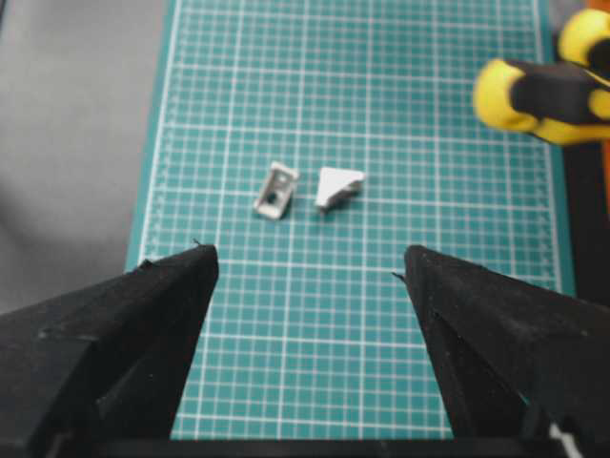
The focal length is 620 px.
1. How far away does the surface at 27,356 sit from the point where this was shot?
Roughly 8.3 centimeters.
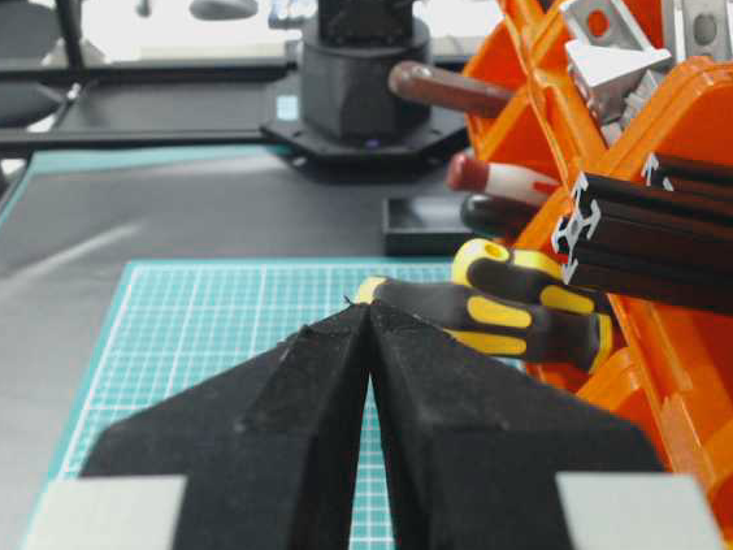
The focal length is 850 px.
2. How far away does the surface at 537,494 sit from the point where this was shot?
Roughly 7.7 centimeters.
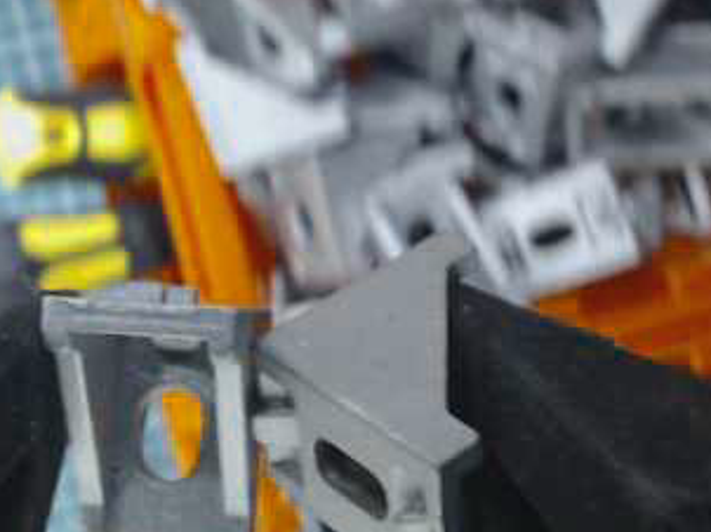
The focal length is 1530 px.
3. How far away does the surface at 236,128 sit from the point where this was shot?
Roughly 30.7 centimeters.
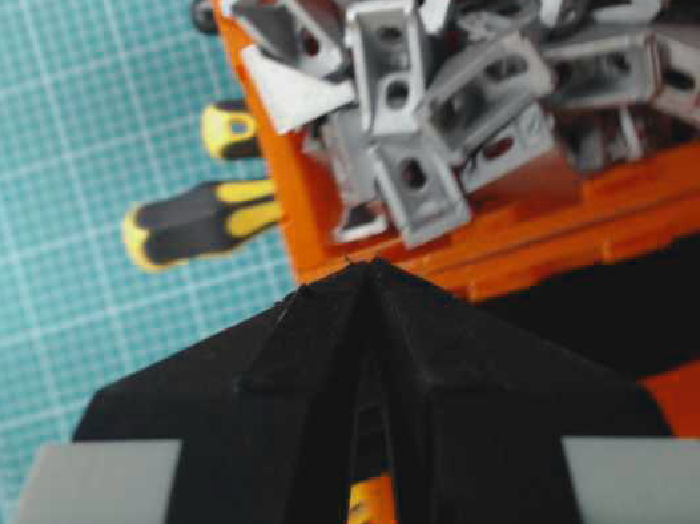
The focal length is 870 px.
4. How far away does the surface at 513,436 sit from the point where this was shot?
Roughly 7.9 centimeters.
